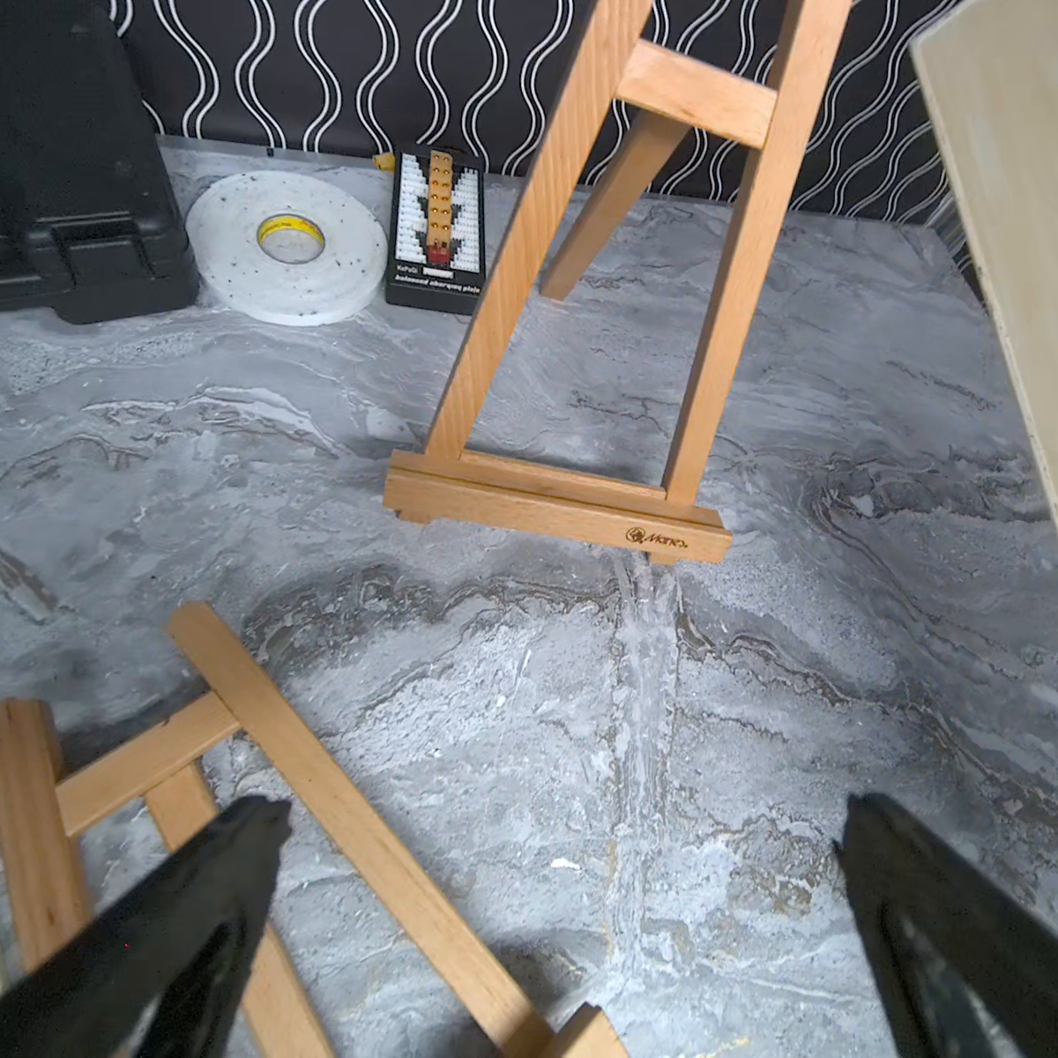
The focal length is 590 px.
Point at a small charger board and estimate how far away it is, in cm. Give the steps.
Pixel: (435, 262)
Opposite edges: (391, 226), (482, 233)
Apparent size = sqrt((482 - 391)^2 + (233 - 226)^2) = 91 px
Actual size ≈ 6.4 cm
Depth = focal length * actual size / apparent size = 590 * 6.4 / 91 = 41.5 cm
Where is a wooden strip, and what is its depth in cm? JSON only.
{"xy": [206, 641], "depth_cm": 25.7}
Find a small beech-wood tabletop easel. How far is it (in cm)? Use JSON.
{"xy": [442, 482], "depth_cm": 29.7}
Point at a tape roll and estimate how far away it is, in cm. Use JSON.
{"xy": [254, 214], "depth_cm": 39.3}
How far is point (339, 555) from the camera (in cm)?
32.4
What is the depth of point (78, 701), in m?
0.26
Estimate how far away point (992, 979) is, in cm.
6.2
